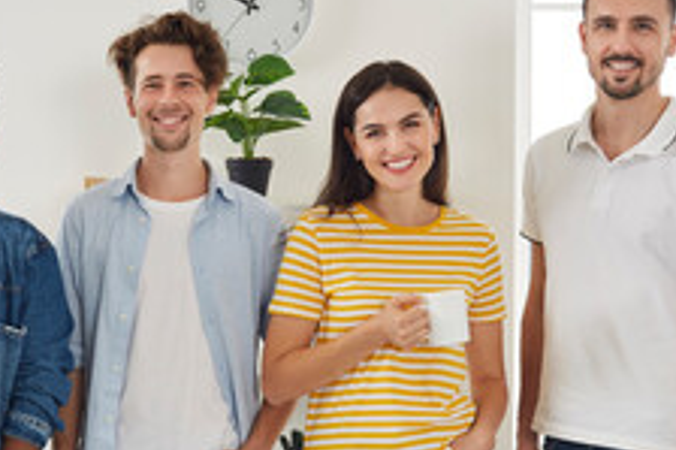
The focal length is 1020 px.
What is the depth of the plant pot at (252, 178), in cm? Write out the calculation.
Endpoints: (225, 169), (273, 169)
True size ≈ 11.4 cm
Size in pixels = 273 - 225 = 48 px
Depth = focal length * true size / size in pixels = 1020 * 11.4 / 48 = 242.2 cm
